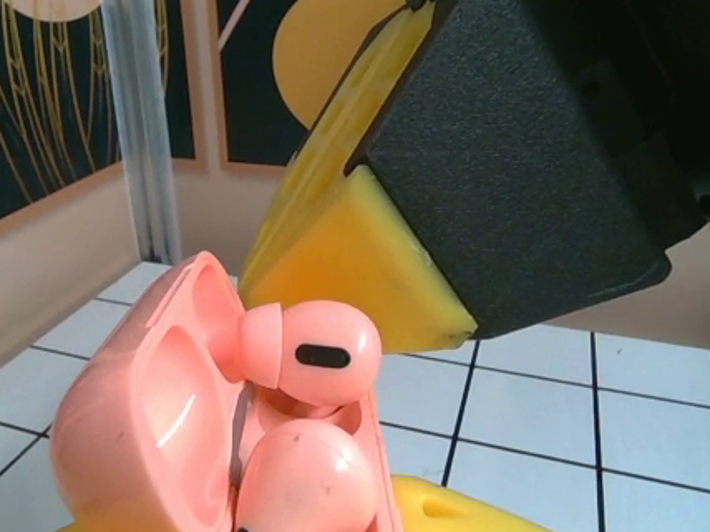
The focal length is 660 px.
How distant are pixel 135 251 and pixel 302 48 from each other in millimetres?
325

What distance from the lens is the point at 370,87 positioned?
119 millimetres

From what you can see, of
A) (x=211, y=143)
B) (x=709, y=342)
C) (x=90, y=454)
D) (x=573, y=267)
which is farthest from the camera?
(x=211, y=143)

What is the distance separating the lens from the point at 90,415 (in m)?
0.065

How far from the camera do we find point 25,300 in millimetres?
626

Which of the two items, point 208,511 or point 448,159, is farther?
point 448,159

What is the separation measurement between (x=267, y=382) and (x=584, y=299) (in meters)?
0.054

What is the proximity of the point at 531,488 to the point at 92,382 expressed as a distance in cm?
43.7

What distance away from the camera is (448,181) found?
100 mm

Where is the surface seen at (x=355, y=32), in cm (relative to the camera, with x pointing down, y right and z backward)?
(-23.6, 0.0, -66.5)

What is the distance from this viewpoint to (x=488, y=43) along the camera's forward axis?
9.7cm

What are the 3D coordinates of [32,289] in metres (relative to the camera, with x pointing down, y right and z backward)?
(0.023, -0.325, -0.633)

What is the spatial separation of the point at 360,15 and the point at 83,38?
0.290m

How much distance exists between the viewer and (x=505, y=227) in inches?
4.07

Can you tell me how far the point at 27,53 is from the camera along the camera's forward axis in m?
0.591

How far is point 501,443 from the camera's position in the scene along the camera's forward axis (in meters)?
0.494

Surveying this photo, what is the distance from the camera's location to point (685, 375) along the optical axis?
578 mm

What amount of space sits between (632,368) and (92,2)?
639mm

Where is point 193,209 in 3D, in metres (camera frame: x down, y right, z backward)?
(-0.070, -0.201, -0.801)

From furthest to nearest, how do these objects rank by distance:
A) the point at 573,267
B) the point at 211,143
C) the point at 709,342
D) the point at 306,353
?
the point at 211,143
the point at 709,342
the point at 573,267
the point at 306,353

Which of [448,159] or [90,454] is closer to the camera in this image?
[90,454]

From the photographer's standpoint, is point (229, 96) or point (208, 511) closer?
point (208, 511)

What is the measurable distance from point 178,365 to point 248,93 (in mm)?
684
